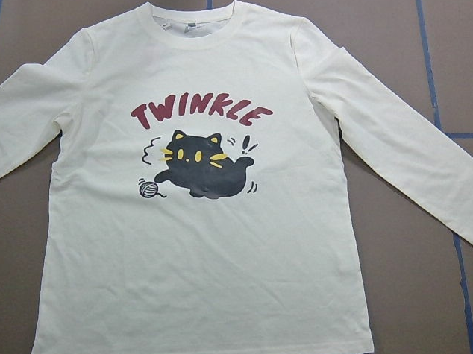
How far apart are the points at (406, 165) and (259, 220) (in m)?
0.269
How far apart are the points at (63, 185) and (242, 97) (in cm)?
34.2
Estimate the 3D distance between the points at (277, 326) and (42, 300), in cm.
35.8
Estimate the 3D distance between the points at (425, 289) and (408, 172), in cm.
19.6
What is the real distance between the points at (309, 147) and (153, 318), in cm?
38.2
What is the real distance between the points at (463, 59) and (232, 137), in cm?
45.9
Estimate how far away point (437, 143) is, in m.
0.898
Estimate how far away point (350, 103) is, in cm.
91.0
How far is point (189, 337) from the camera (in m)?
0.779
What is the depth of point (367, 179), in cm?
87.5
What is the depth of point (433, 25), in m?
0.984
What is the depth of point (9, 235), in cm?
83.1
